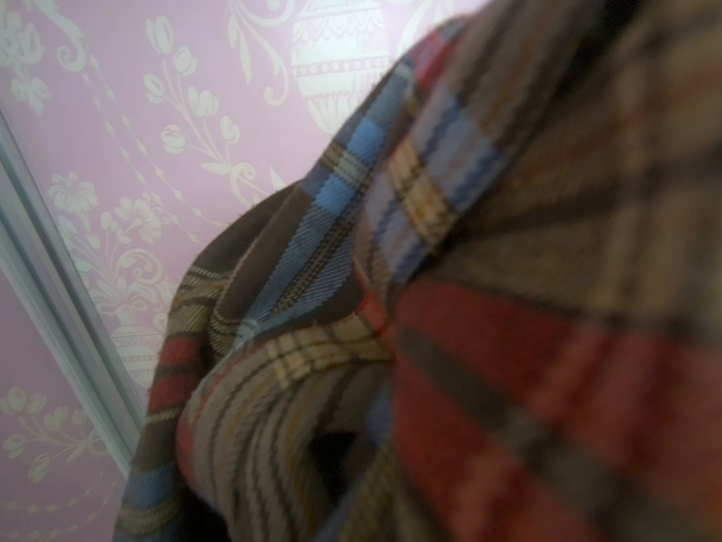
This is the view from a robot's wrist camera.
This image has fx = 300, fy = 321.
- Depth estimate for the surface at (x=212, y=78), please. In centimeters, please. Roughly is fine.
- 25 cm
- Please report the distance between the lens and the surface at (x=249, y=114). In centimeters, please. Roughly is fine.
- 26 cm
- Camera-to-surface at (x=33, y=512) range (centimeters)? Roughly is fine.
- 29 cm
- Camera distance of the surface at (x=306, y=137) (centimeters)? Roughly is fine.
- 27 cm
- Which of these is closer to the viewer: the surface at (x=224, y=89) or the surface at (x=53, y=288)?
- the surface at (x=224, y=89)
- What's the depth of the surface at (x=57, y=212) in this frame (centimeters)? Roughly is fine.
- 29 cm
